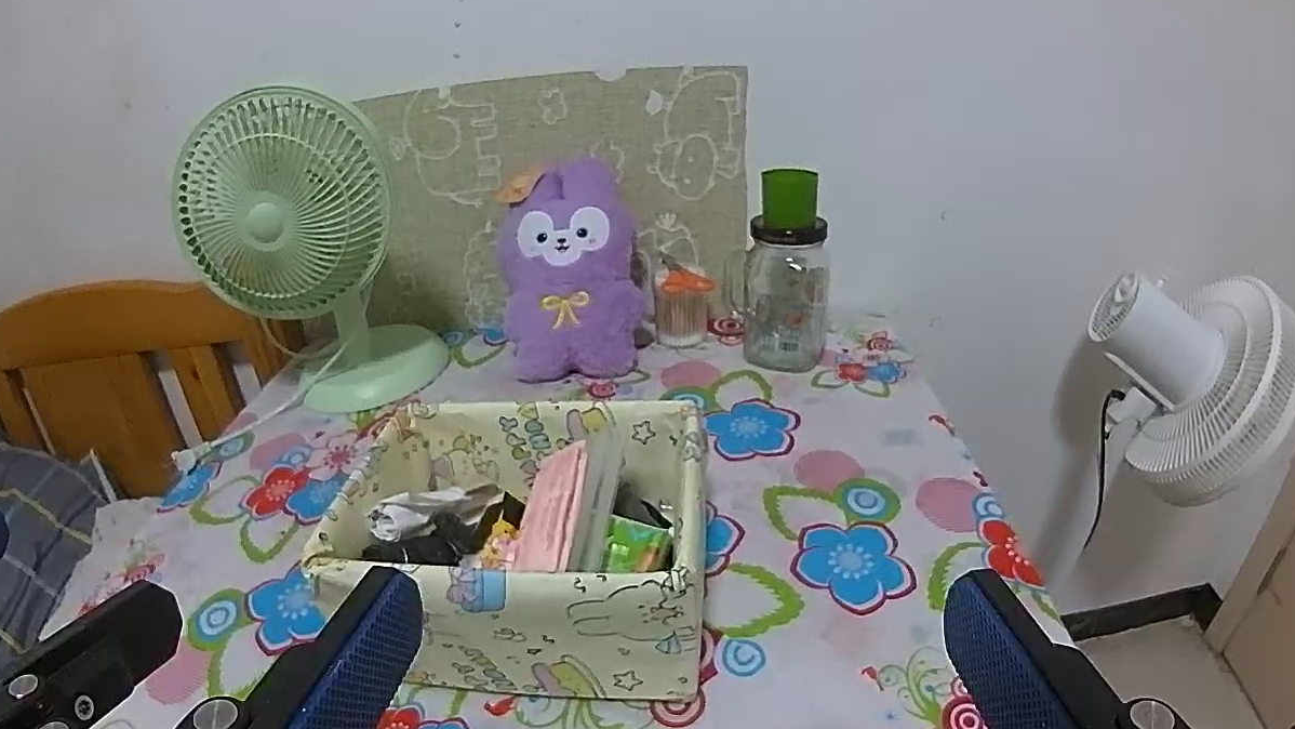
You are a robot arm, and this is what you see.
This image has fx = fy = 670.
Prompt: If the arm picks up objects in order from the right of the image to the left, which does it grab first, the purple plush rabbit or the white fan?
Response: The white fan

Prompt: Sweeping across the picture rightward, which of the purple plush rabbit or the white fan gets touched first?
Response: The purple plush rabbit

